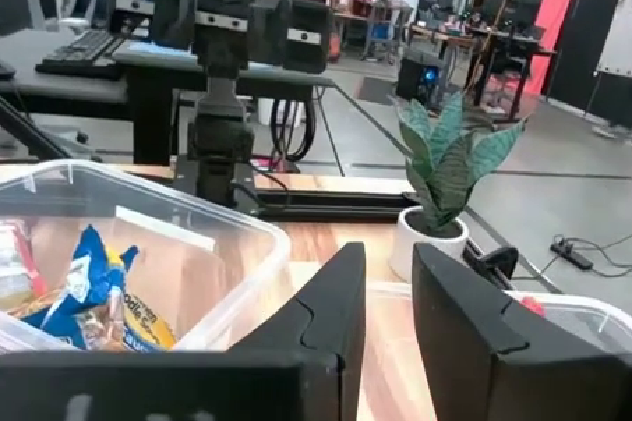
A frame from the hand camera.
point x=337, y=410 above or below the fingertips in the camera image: below
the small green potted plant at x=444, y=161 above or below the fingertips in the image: above
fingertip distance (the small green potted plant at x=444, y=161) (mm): 433
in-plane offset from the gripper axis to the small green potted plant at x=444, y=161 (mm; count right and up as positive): 105, -103
